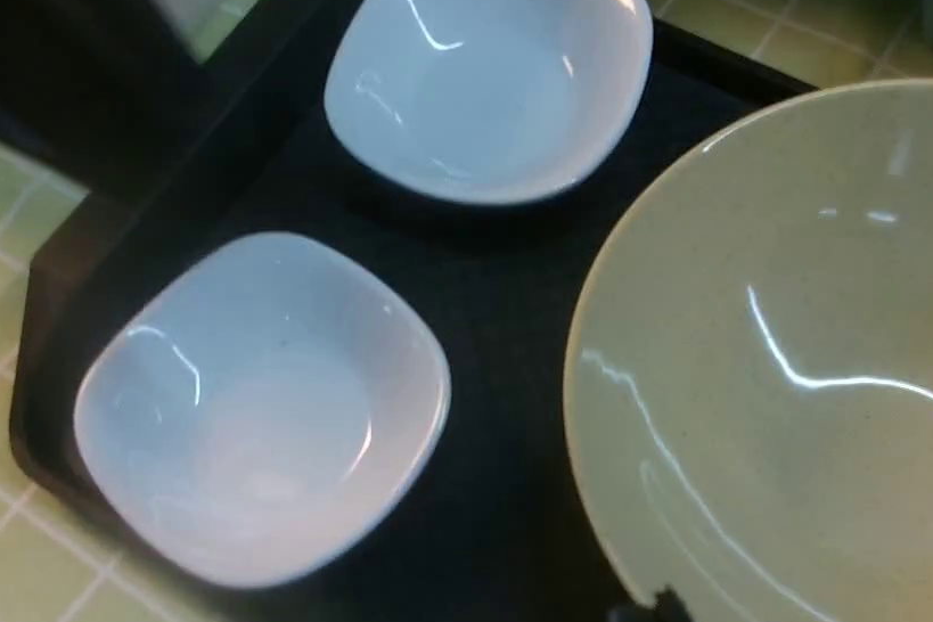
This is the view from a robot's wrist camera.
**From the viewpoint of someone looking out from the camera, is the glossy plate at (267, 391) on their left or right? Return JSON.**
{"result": "left"}

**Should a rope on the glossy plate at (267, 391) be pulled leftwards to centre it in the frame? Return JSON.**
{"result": "no"}

